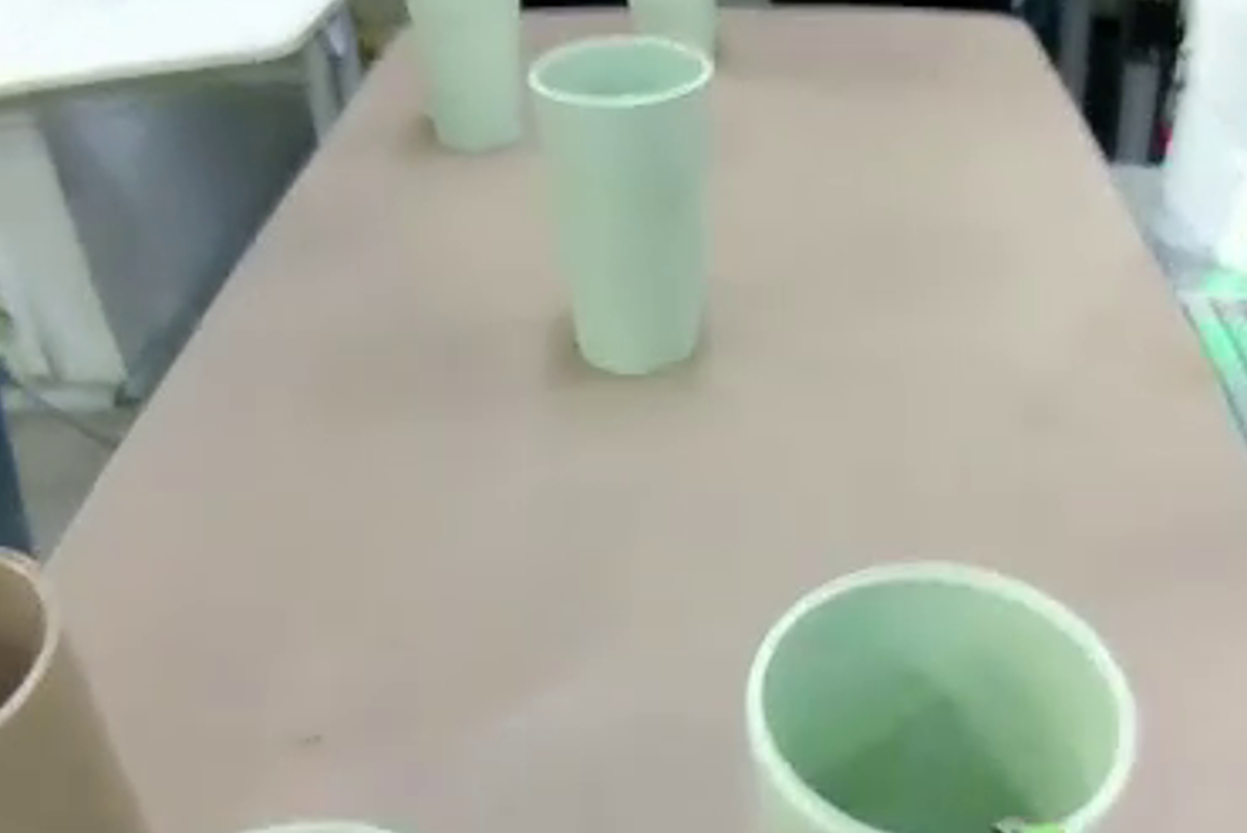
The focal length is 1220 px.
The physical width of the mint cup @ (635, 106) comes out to 7 centimeters.
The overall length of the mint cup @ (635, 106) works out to 18 centimeters.
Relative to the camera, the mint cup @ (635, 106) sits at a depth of 53 centimeters.
